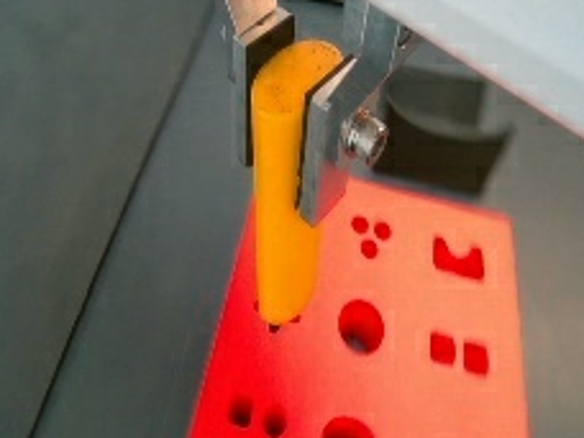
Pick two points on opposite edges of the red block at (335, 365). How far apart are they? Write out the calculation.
Physical span: about 22.4 cm
Edges: (219, 337), (525, 411)
Span in pixels = sqrt((525 - 219)^2 + (411 - 337)^2) = 315 px
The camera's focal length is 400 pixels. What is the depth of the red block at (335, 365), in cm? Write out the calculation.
Depth = focal length * physical span / span in pixels = 400 * 22.4 / 315 = 28.4 cm
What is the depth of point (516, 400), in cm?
28.5
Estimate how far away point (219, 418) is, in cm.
28.0
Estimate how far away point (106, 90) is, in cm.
41.7
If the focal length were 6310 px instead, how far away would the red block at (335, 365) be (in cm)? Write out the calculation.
Depth = focal length * physical span / span in pixels = 6310 * 22.4 / 315 = 448.7 cm
